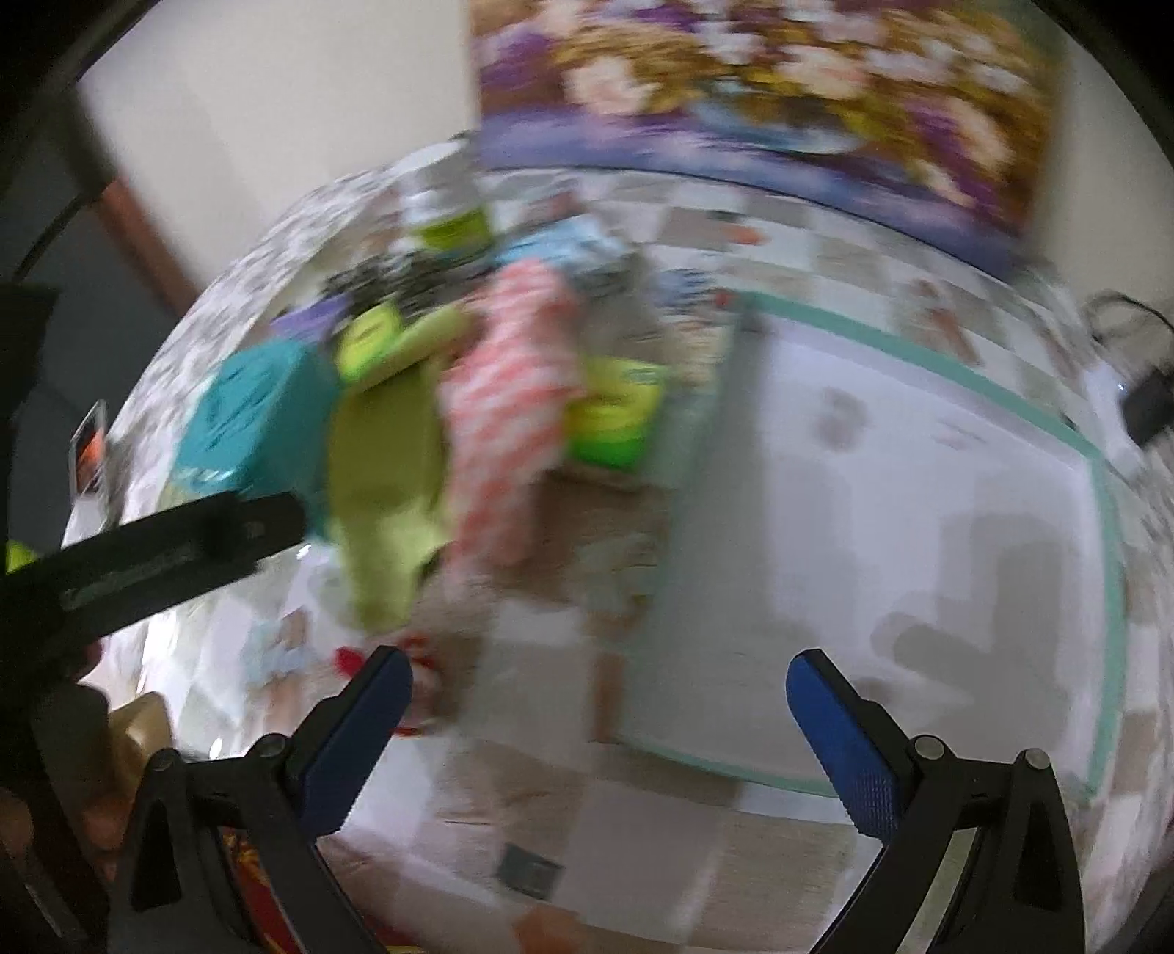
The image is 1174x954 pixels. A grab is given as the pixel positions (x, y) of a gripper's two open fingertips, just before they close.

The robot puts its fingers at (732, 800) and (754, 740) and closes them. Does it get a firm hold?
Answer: Yes

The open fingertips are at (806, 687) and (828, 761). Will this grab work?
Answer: No

